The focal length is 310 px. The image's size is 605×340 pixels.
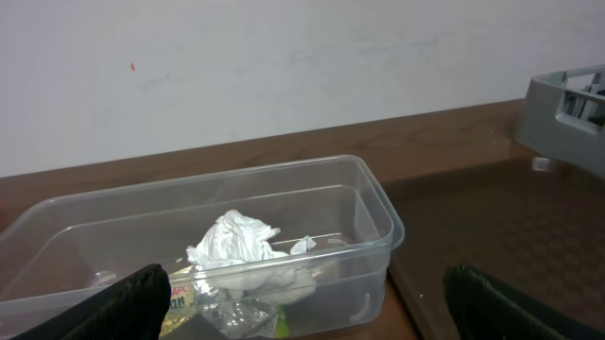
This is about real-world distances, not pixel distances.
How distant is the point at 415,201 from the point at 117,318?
1.212 feet

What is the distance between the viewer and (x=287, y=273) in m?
0.237

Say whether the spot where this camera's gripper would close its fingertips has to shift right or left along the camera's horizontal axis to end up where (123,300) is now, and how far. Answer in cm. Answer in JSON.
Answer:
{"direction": "left", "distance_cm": 4.3}

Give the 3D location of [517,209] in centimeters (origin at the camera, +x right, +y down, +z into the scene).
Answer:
(25.1, 4.5, 35.8)

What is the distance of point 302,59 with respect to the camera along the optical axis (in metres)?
0.559

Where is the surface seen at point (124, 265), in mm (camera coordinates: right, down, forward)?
(-199, 105, 335)

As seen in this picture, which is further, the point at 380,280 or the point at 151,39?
the point at 151,39

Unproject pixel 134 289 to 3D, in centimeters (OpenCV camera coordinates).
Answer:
(-4.3, 3.0, 7.8)

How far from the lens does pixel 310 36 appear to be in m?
0.542

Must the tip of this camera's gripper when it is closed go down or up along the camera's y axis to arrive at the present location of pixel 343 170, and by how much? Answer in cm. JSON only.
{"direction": "up", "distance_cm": 3.4}

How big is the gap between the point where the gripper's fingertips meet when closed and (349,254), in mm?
113

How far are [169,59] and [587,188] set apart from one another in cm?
64.1

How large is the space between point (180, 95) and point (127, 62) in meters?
0.098

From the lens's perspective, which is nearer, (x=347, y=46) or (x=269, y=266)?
(x=269, y=266)

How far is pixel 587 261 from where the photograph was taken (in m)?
0.287

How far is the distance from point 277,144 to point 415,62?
12.18 inches

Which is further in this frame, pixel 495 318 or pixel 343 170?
pixel 343 170

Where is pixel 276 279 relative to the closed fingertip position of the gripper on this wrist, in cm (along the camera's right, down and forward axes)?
(-2.1, 5.2, 14.7)

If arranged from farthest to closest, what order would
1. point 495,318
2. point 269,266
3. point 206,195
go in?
1. point 206,195
2. point 269,266
3. point 495,318

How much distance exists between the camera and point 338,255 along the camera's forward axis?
20.1cm

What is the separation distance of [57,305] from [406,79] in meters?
0.606

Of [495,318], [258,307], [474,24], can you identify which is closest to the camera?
[495,318]

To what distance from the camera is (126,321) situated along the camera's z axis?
75 mm

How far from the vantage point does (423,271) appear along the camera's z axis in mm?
296

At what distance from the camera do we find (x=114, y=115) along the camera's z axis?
0.560 meters

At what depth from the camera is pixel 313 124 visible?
2.034 ft

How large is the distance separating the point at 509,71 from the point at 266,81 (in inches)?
19.60
